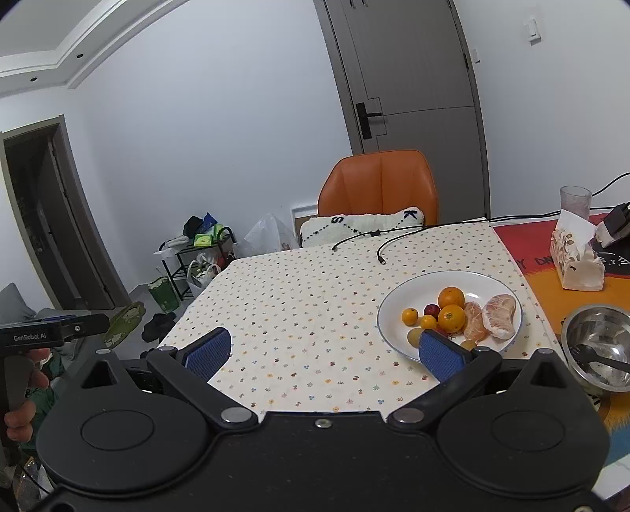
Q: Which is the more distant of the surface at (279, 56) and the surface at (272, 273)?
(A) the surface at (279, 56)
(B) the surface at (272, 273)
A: (A) the surface at (279, 56)
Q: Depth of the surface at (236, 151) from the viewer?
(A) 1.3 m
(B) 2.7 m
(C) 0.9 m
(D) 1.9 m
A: (D) 1.9 m
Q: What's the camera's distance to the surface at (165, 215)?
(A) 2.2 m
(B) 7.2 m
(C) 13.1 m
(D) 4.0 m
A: (A) 2.2 m
